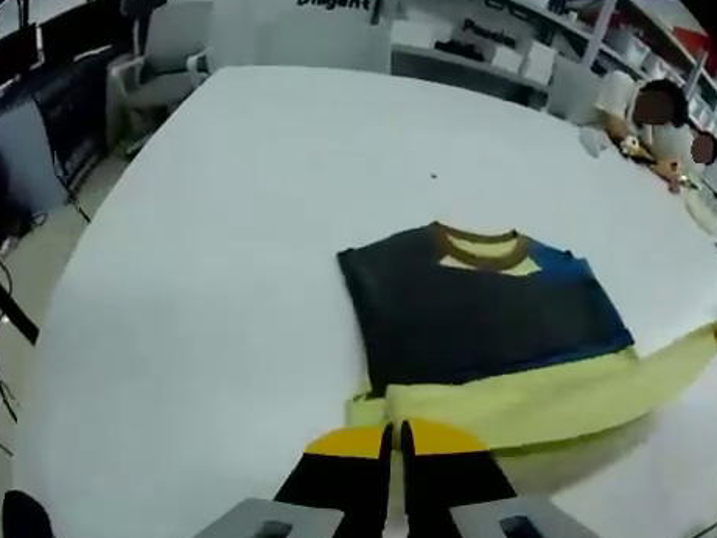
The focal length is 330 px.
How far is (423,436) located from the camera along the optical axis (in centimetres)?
9.0

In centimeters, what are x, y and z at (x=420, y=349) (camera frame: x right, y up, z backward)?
(5.2, -6.8, -27.2)

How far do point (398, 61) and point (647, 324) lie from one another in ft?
7.88

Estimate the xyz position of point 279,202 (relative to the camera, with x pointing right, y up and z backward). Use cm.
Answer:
(-9.7, 8.0, -39.0)

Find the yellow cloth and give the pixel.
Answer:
(534,409)

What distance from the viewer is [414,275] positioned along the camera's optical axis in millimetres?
327

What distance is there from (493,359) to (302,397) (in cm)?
17.1

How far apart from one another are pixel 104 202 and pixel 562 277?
0.62 m

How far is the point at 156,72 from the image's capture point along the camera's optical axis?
1548 millimetres

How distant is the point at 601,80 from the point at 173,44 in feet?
7.68

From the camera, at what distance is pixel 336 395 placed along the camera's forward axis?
0.803ft

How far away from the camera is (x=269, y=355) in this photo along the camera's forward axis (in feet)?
0.85

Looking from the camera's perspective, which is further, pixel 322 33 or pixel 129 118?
pixel 129 118

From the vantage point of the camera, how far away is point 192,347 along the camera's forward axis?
25.1cm

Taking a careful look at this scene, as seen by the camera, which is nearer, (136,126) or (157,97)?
(157,97)

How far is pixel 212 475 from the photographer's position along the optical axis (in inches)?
7.34

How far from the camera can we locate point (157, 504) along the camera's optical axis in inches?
6.28

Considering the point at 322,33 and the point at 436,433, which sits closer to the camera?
the point at 436,433
